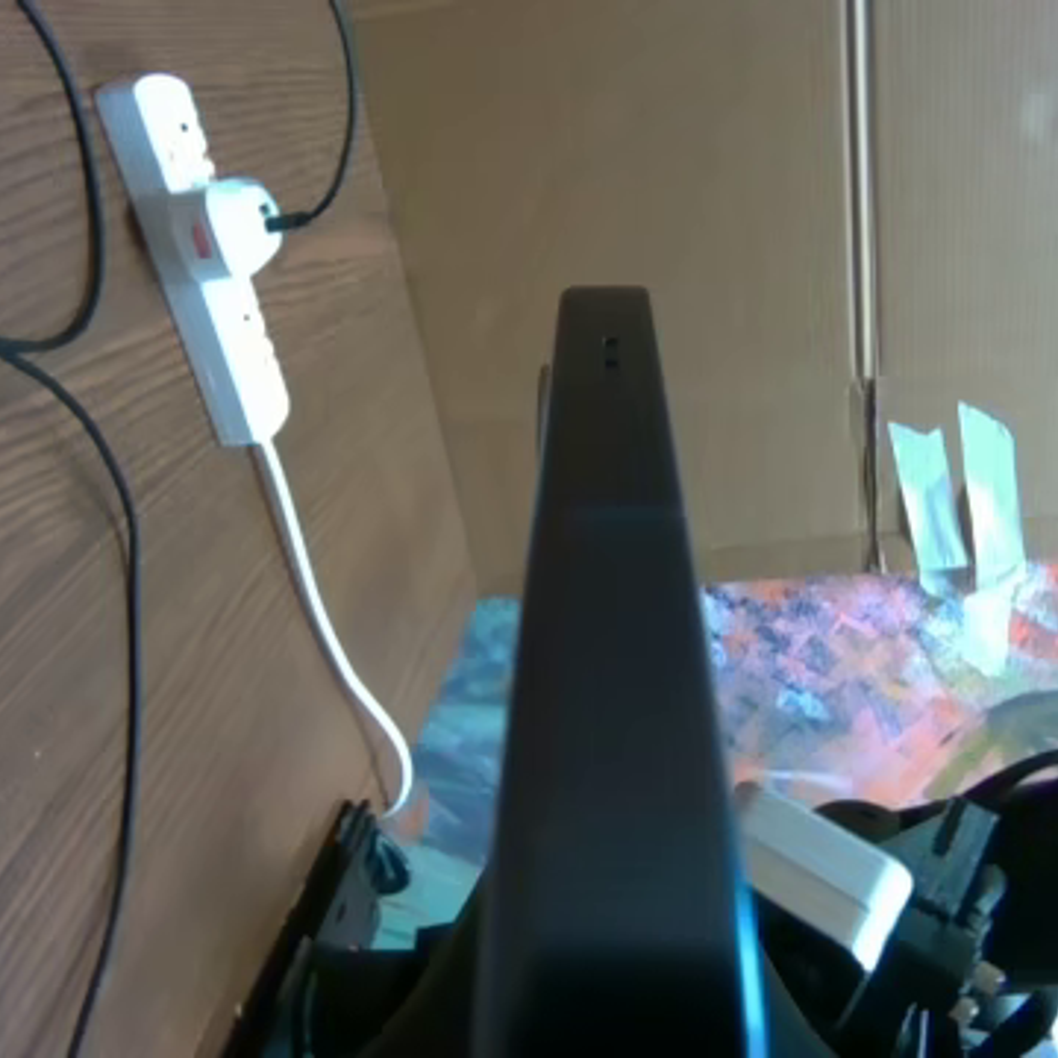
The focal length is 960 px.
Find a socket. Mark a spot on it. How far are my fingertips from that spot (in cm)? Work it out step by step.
Where the fingertips would meet: at (610, 868), depth ≈ 9.5 cm
Socket: at (151, 113), depth ≈ 49.7 cm
Ahead = object depth - fingertip depth = 49.7 - 9.5 = 40.2 cm
Right of the fingertips ≈ -24.5 cm
Down from the fingertips ≈ -25.3 cm
Distance = √(ahead² + right² + down²) = √(40.2² + (-24.5)² + (-25.3)²) = 53.4 cm
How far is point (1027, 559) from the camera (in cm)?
101.8
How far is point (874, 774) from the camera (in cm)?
117.3
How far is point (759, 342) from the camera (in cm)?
93.5
